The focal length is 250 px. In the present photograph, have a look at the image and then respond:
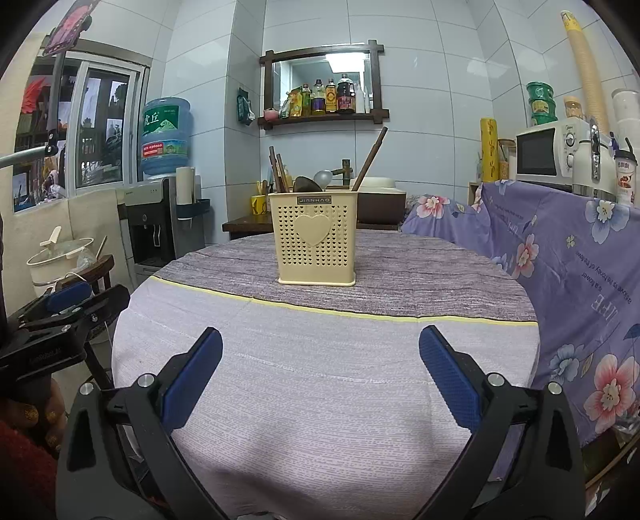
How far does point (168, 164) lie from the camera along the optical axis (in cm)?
95.3

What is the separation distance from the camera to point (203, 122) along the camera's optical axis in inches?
40.88

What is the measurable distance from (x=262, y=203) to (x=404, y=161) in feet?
2.838

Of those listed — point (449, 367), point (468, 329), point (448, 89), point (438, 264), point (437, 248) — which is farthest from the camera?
point (448, 89)

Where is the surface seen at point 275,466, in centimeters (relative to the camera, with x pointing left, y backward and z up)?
(3.1, -12.1, -14.3)

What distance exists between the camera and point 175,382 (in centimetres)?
6.4

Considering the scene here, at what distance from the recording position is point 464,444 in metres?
0.121

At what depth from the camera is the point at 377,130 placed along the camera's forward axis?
4.172 feet

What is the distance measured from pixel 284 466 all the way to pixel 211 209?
1.252 metres

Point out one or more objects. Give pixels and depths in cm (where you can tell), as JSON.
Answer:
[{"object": "flowered purple drape", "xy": [568, 256]}, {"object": "spoon", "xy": [323, 177], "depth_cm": 43.1}]

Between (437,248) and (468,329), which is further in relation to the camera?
(437,248)

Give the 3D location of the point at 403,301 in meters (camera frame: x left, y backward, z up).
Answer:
(-0.125, -0.352, -0.066)

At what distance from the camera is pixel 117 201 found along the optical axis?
0.916 m

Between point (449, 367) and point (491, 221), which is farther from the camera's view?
point (491, 221)

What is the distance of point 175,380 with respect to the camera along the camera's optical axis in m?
0.065

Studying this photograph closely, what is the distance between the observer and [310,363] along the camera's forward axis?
235 mm

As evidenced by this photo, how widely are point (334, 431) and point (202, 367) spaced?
0.125 metres

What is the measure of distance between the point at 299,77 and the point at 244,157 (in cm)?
65.3
